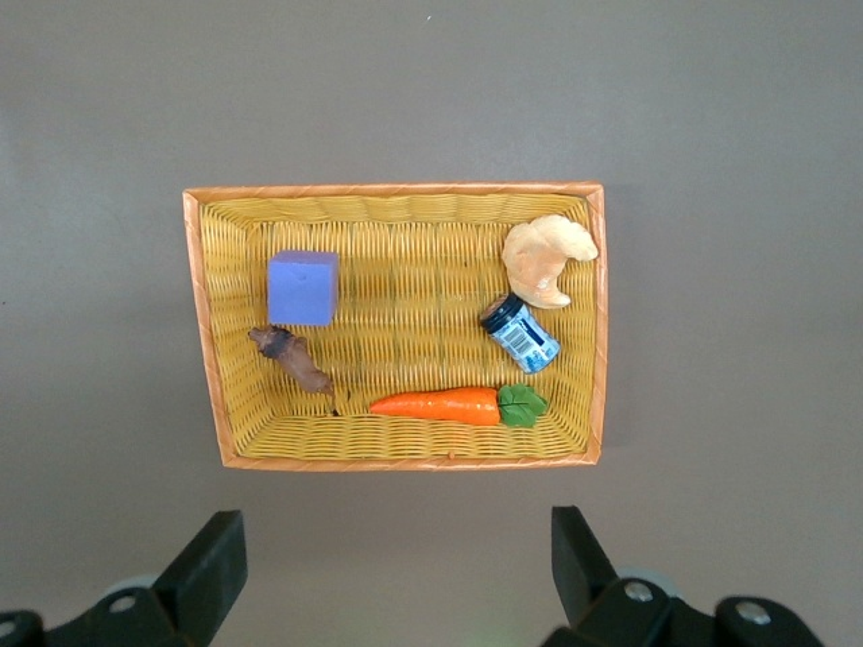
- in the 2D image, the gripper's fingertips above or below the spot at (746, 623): above
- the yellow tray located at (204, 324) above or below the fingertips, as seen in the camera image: above
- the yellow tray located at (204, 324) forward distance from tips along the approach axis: 345 mm
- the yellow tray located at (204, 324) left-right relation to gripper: left
